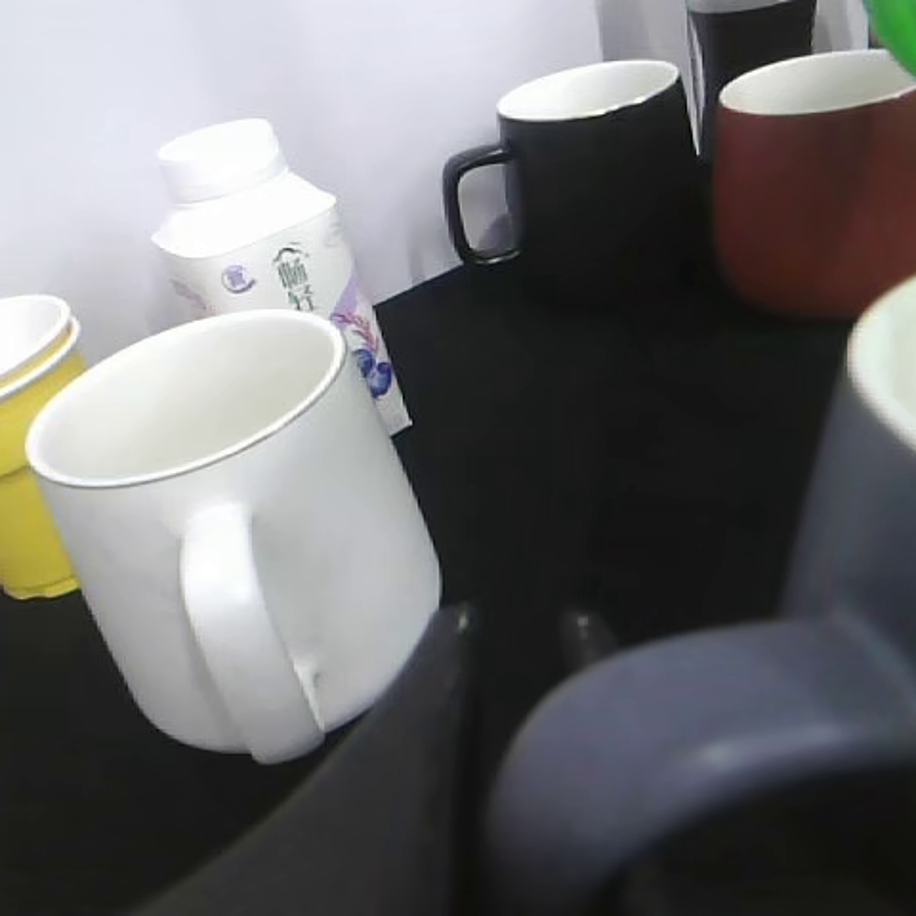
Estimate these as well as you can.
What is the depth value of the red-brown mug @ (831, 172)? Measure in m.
about 0.335 m
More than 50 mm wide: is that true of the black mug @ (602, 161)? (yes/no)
yes
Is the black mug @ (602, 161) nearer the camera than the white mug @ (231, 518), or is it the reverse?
the white mug
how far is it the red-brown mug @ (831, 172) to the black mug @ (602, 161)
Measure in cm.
about 9.3 cm
